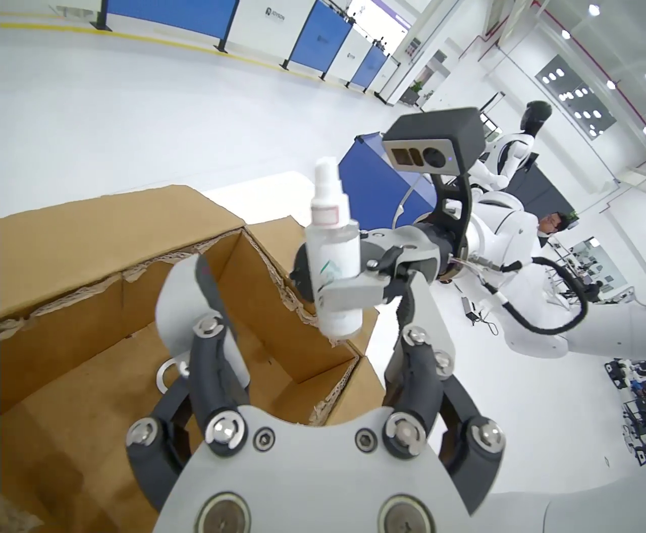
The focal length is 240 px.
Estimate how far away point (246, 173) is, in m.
1.82
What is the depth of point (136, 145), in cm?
137.3
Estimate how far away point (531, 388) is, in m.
2.44
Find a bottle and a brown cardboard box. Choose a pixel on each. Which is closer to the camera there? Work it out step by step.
Bottle: pixel (333, 245), depth ≈ 16.3 cm
Brown cardboard box: pixel (84, 271), depth ≈ 19.1 cm
Depths: 16.3 < 19.1
Answer: bottle
